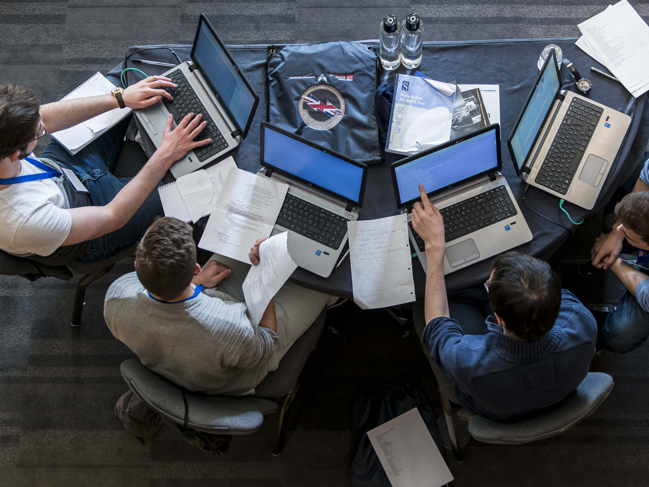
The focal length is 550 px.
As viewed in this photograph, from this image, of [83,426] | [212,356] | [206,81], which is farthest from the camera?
[83,426]

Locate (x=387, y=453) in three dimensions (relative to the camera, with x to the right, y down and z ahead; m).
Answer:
(0.29, 0.97, 2.49)

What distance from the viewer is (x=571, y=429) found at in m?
2.56

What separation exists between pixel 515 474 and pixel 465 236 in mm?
1315

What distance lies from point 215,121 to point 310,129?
39cm

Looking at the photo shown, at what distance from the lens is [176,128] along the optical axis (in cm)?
220

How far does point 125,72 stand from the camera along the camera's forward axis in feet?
7.79

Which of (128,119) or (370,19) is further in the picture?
(370,19)

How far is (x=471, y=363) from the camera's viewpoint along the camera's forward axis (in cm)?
172

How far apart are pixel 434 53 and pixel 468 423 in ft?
5.04

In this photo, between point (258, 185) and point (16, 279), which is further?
point (16, 279)

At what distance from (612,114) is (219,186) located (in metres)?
1.55

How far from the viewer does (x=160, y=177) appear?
216cm

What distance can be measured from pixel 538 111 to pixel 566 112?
0.46 ft

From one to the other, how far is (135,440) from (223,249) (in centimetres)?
129

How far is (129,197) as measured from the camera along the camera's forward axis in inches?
84.7

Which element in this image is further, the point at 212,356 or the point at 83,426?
the point at 83,426

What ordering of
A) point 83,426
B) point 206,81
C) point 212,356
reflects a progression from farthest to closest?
point 83,426
point 206,81
point 212,356

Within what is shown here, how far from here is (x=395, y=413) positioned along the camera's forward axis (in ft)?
8.35

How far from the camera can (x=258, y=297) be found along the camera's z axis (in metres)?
2.04

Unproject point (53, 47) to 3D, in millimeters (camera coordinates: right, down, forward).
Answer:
(-1561, -1140, 3356)

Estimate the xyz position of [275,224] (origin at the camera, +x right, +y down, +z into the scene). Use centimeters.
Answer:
(-18, -7, 207)

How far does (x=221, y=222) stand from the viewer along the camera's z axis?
210cm
